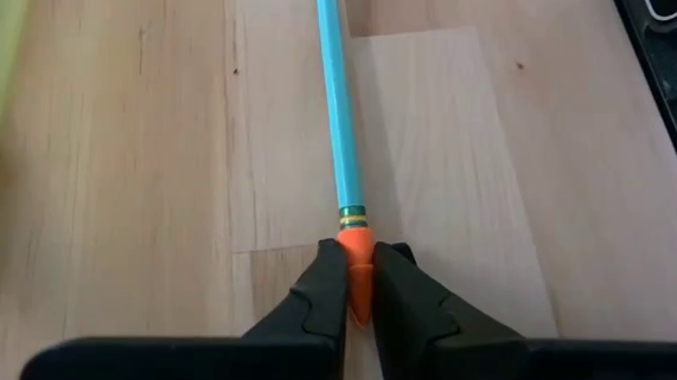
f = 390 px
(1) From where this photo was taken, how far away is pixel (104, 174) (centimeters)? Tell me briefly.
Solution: Somewhere near 12.1cm.
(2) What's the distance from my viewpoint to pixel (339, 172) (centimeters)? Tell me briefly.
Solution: About 10.8cm.
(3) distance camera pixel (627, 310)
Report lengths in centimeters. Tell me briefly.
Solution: 10.6cm or so.
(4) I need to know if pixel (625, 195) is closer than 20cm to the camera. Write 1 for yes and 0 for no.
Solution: 1
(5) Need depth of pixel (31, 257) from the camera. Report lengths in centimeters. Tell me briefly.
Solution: Depth: 11.4cm.
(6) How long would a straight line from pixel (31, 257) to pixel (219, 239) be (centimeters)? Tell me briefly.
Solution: I get 5.9cm.
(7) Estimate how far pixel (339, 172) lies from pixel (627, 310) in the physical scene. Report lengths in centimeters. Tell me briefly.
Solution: Best guess: 8.8cm.
